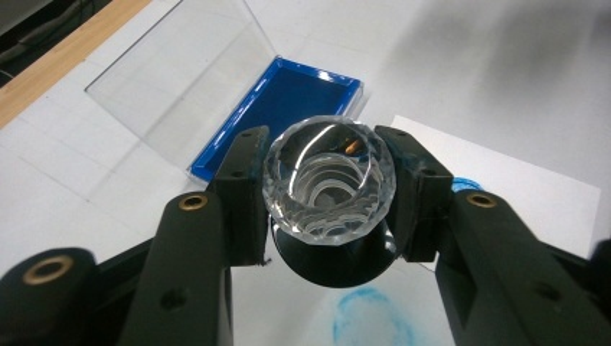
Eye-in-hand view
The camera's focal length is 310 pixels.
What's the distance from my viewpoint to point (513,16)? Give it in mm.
around 298 millimetres
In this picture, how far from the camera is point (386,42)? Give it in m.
around 0.301 metres
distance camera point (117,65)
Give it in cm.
around 19.2 centimetres
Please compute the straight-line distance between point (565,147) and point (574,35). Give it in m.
around 0.126 metres
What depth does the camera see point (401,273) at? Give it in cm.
around 19.7 centimetres
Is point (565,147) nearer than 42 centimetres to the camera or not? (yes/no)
yes
